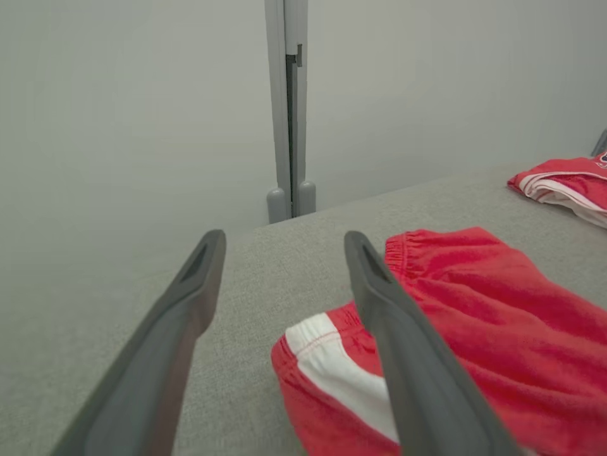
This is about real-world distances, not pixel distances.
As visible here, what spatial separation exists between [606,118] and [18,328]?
1.433 meters

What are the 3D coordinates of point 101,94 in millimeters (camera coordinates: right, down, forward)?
(-288, -190, 420)

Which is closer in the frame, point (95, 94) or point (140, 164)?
point (95, 94)

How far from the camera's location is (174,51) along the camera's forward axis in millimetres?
425

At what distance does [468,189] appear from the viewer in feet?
1.332

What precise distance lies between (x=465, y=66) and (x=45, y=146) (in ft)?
2.546

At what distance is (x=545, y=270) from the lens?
27.8cm

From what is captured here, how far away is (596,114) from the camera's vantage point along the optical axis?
0.907m

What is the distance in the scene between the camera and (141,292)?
11.15 inches

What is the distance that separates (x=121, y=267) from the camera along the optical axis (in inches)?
12.51

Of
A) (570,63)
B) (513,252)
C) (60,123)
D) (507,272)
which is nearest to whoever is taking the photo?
(507,272)

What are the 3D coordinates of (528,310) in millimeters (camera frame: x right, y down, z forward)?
(115, 42, 159)

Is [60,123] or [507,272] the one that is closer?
[507,272]

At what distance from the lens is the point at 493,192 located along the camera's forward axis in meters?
0.399

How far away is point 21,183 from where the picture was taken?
0.444 m

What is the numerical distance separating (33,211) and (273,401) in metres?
0.518

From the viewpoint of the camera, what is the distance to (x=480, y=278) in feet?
0.599

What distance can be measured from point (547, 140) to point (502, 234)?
800 mm

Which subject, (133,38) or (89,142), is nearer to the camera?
(133,38)

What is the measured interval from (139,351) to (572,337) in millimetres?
159

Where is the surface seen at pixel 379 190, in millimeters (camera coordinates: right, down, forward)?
(183, -90, 758)

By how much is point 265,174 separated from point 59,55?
0.357 m

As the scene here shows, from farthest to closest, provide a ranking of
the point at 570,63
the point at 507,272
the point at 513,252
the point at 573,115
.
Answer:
1. the point at 573,115
2. the point at 570,63
3. the point at 513,252
4. the point at 507,272
